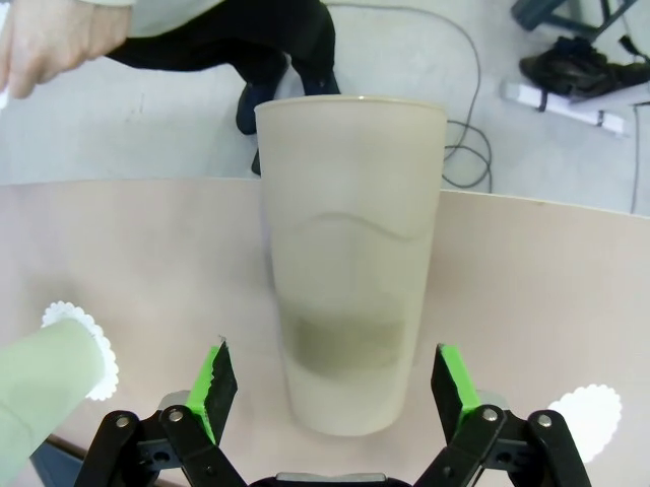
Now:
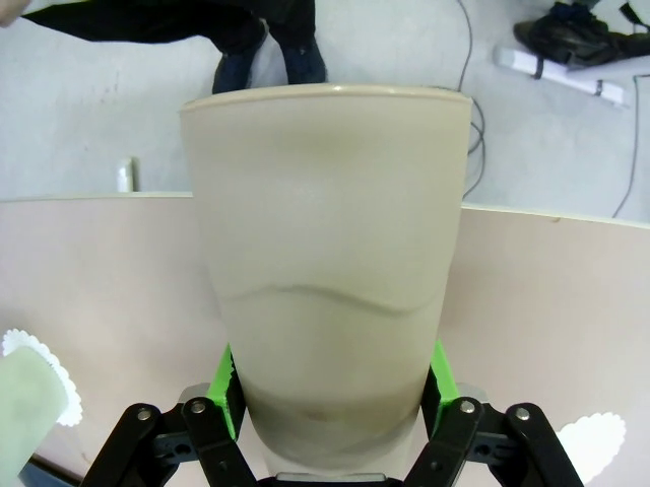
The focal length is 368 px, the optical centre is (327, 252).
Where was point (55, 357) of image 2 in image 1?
[99, 328]
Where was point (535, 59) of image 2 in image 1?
[540, 92]
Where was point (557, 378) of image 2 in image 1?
[552, 345]
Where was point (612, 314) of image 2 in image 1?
[596, 286]
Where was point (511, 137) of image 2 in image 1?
[516, 167]
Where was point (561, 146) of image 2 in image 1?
[564, 176]
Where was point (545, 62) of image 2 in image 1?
[549, 95]
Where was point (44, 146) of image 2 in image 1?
[66, 162]
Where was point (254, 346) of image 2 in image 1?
[320, 255]
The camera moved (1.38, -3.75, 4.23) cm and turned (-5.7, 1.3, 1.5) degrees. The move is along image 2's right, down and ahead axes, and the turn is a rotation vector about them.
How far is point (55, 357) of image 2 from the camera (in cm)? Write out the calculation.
Match in image 1: (99, 328)
Lens distortion: too large to triangulate
Depth ≈ 21.5 cm
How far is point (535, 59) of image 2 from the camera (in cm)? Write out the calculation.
Match in image 1: (540, 92)
Lens distortion: too large to triangulate
Depth ≈ 84.0 cm
